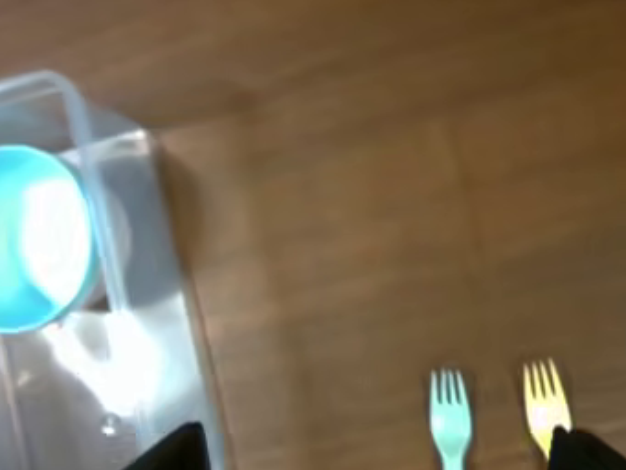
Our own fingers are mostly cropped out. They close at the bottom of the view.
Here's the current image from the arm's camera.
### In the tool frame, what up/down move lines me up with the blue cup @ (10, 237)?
Down 10.5 cm.

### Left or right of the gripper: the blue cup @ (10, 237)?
Left.

